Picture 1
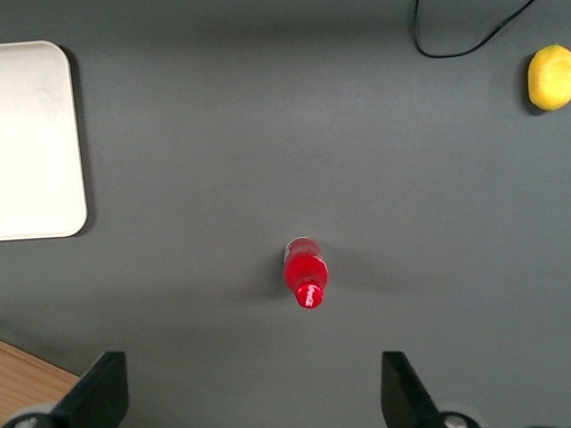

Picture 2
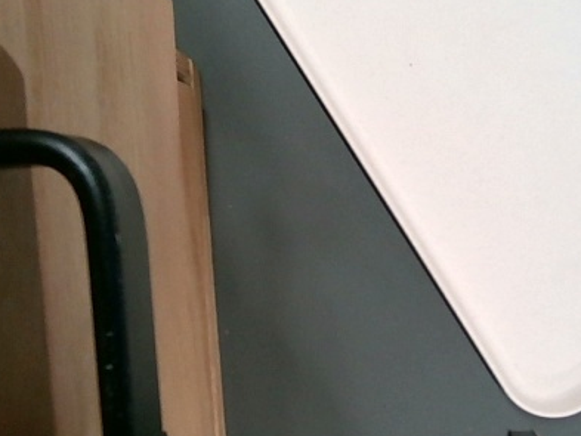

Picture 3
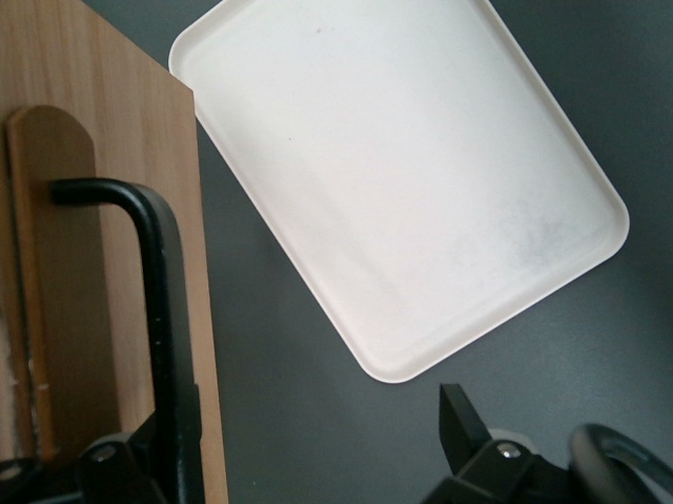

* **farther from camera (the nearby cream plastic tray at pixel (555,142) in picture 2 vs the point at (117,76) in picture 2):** The nearby cream plastic tray at pixel (555,142) in picture 2.
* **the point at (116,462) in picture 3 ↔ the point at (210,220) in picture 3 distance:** 310 millimetres.
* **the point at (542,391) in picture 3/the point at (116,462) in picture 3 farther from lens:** The point at (542,391) in picture 3.
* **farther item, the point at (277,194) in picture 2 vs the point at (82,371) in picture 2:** The point at (277,194) in picture 2.
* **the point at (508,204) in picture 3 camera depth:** 359 millimetres.
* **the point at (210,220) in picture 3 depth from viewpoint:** 386 millimetres.
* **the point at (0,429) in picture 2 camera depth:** 131 millimetres.
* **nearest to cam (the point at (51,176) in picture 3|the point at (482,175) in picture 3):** The point at (51,176) in picture 3.
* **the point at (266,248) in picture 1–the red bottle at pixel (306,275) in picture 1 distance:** 167 millimetres.
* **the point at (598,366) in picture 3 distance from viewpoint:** 360 millimetres.
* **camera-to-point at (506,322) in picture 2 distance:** 352 millimetres.
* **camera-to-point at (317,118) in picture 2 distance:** 380 millimetres.
